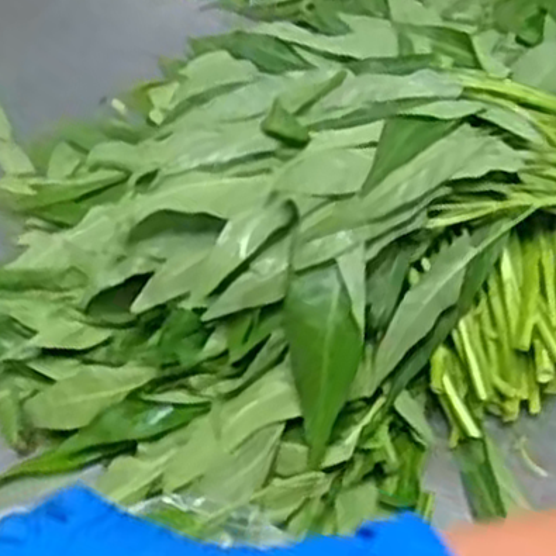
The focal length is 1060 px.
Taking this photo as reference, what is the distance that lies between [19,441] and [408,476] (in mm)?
223

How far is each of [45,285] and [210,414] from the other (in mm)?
151

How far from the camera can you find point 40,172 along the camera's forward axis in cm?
76.6

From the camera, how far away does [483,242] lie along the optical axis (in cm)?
58.4

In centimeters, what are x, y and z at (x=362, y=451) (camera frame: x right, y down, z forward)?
(4.7, 9.6, 58.6)

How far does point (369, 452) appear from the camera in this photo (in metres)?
0.585

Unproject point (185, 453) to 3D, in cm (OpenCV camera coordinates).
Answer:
(-5.0, 9.4, 57.5)

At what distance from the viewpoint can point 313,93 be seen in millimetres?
611

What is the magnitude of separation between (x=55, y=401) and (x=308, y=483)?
0.147m

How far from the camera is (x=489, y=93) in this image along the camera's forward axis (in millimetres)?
605

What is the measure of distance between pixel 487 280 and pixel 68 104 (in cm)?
35.4

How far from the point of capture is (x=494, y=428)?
2.069ft

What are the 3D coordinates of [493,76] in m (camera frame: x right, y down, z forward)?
(0.128, -0.119, 0.618)

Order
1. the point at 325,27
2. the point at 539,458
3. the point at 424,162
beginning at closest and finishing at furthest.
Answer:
1. the point at 424,162
2. the point at 539,458
3. the point at 325,27

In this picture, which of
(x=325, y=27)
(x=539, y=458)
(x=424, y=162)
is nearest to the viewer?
(x=424, y=162)

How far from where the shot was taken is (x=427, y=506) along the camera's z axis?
0.593m

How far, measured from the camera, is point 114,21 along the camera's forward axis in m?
0.901

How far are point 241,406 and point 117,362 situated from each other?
0.083 metres

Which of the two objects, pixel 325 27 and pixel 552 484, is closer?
pixel 552 484

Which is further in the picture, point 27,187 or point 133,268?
point 27,187

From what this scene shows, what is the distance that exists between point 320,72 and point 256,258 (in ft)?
0.441

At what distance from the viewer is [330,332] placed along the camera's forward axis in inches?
21.69

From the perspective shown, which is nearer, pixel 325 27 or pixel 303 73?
pixel 303 73
